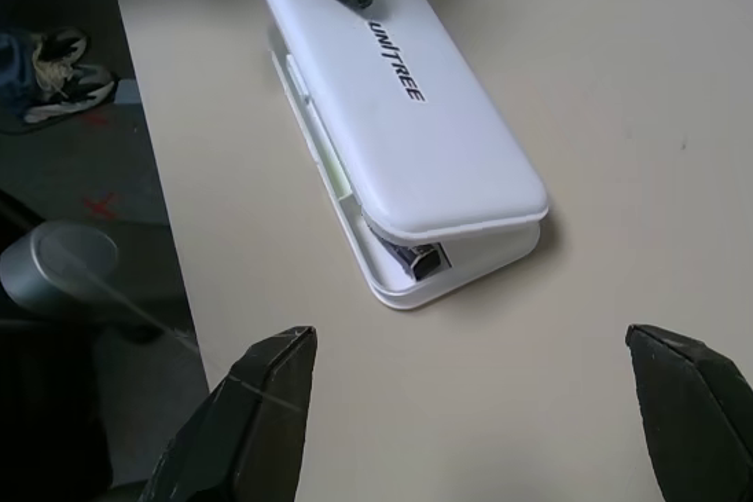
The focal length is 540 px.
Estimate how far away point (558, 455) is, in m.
0.225
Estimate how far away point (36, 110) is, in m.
1.310
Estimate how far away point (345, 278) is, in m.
0.265
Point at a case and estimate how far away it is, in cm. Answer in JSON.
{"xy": [411, 121], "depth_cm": 24.1}
